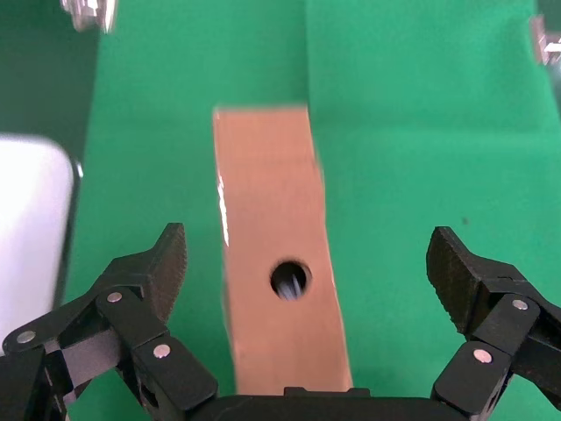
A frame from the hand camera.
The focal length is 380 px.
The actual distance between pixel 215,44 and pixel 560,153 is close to 0.504m.
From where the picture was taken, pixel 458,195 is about 0.488m away.
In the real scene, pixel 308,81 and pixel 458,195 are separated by 0.257m, point to point.
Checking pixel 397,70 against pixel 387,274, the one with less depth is pixel 387,274.
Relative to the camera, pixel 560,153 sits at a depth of 0.501m.
